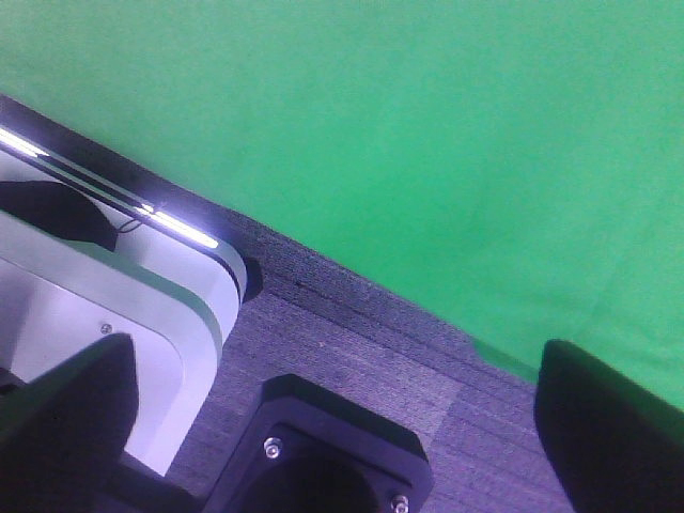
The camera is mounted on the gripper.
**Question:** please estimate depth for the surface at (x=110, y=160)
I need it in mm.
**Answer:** 284

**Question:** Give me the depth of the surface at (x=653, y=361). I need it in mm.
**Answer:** 306

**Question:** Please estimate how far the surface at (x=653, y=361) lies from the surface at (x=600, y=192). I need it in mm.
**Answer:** 103

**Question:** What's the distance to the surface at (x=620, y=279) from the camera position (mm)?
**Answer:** 297

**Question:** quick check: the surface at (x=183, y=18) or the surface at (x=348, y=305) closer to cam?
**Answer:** surface at (x=183, y=18)

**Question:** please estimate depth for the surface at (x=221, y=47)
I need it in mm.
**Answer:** 264

